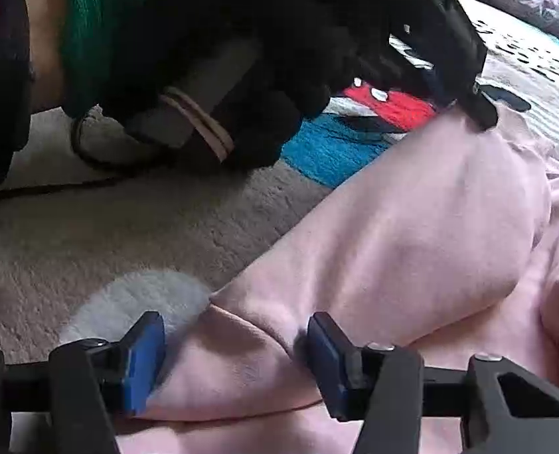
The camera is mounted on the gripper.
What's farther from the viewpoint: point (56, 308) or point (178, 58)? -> point (178, 58)
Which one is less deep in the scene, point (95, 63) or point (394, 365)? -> point (394, 365)
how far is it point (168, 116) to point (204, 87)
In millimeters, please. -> 18
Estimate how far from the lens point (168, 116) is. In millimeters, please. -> 187
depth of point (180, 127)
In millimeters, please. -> 191
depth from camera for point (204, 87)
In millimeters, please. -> 187
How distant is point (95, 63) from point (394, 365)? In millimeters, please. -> 164
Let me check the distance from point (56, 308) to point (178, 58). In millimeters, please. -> 108
